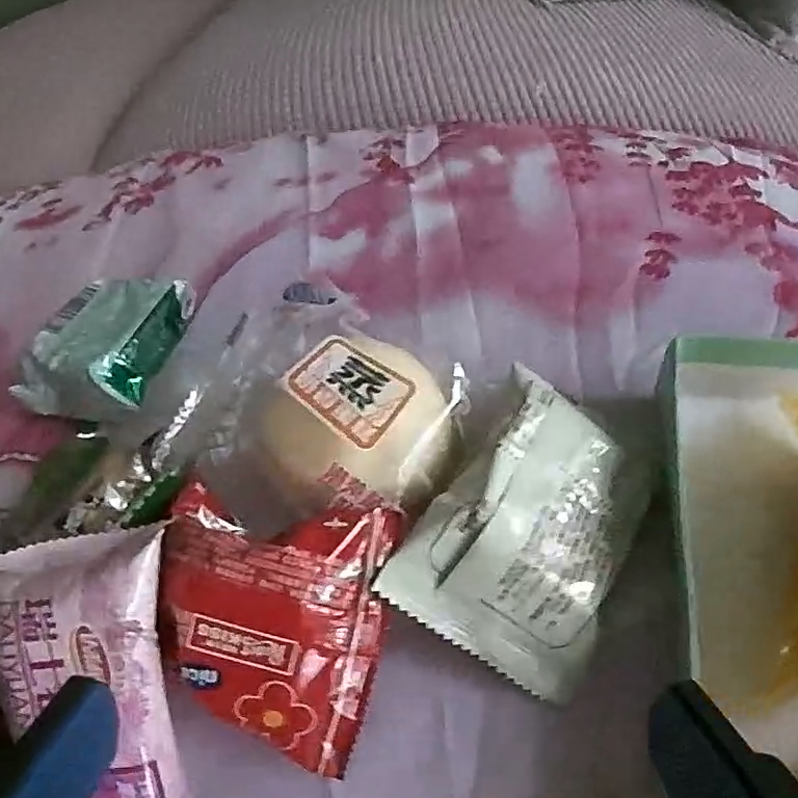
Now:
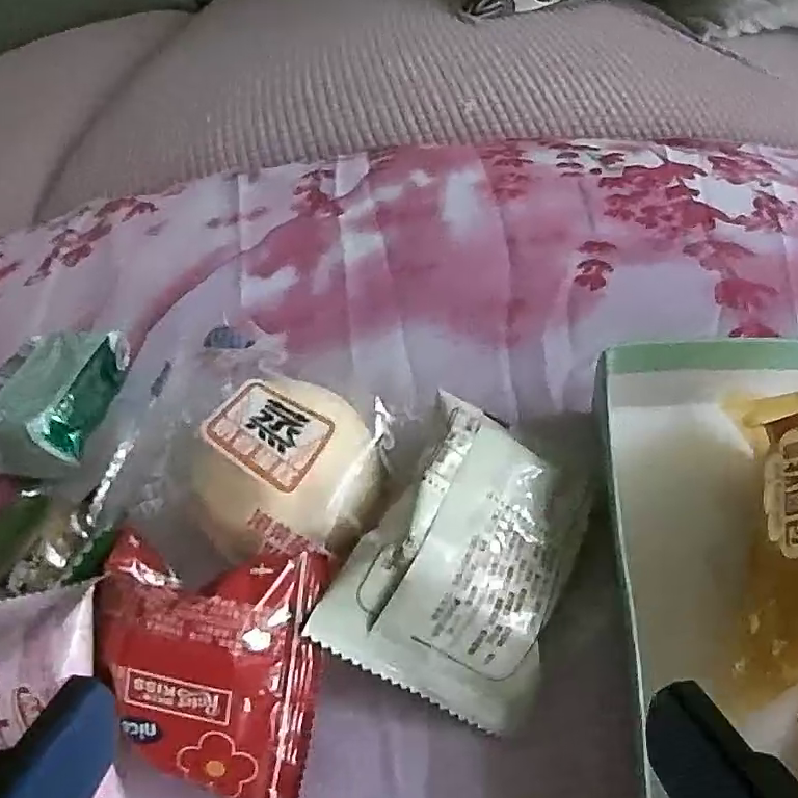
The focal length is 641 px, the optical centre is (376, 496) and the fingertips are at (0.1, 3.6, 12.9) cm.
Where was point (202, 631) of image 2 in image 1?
[273, 579]
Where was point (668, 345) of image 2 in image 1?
[732, 339]
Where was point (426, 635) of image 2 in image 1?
[492, 598]
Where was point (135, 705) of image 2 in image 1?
[197, 650]
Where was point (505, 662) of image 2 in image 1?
[564, 630]
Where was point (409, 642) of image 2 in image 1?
[476, 605]
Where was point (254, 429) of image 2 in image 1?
[334, 384]
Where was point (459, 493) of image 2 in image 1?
[532, 462]
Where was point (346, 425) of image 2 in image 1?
[425, 387]
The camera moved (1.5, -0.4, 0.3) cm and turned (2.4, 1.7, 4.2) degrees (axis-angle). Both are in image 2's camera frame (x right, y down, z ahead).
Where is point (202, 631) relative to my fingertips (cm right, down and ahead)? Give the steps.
In image 1: (273, 579)
Lens distortion: too large to triangulate
Estimated depth ≈ 15.3 cm
Right of the camera ≈ -4.4 cm
Down from the camera ≈ 3.4 cm
Offset = (right, down, depth) - fingertips = (-4.4, 3.4, 15.3) - (0.1, 3.6, 12.9) = (-4.5, -0.2, 2.4) cm
Is that point where the fingertips would close? no
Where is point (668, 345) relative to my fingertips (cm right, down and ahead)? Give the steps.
In image 1: (732, 339)
Lens distortion: too large to triangulate
Estimated depth ≈ 18.1 cm
Right of the camera ≈ 9.1 cm
Down from the camera ≈ -4.7 cm
Offset = (right, down, depth) - fingertips = (9.1, -4.7, 18.1) - (0.1, 3.6, 12.9) = (9.0, -8.3, 5.2) cm
Is that point where the fingertips would close? no
